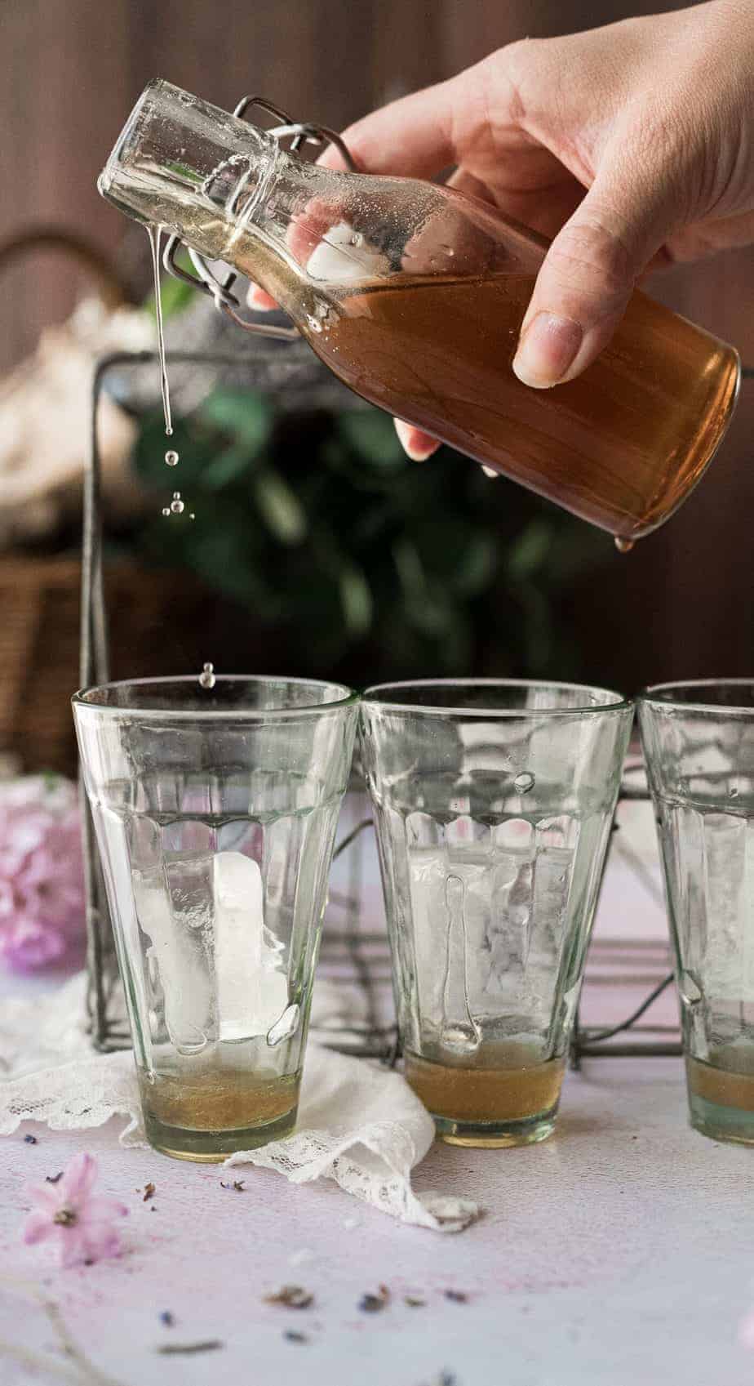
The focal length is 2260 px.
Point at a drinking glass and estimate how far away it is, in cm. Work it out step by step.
Position in the image: (215, 887)
Edge pixels: (215, 679), (219, 1157)
Size in the image = sqrt((219 - 215)**2 + (1157 - 679)**2) = 478 px
True size ~ 13.5 cm
Distance = focal length * true size / size in the image = 2260 * 13.5 / 478 = 63.8 cm
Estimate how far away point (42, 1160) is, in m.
0.654
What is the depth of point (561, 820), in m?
0.649
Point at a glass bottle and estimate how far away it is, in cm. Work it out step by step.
Position in the image: (432, 314)
Edge pixels: (126, 131), (703, 469)
Size in the image = sqrt((703 - 126)**2 + (469 - 131)**2) = 669 px
True size ~ 19.3 cm
Distance = focal length * true size / size in the image = 2260 * 19.3 / 669 = 65.2 cm
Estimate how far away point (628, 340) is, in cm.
64.9
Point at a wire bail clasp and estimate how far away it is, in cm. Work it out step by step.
Position in the image: (229, 278)
Edge pixels: (215, 306), (295, 121)
Size in the image = sqrt((295 - 215)**2 + (306 - 121)**2) = 202 px
True size ~ 6.2 cm
Distance = focal length * true size / size in the image = 2260 * 6.2 / 202 = 69.4 cm
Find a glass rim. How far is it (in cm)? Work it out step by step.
Position in the image: (215, 713)
Edge pixels: (71, 699), (357, 699)
Size in the image = 357 - 71 = 286 px
True size ~ 7.9 cm
Distance = focal length * true size / size in the image = 2260 * 7.9 / 286 = 62.4 cm
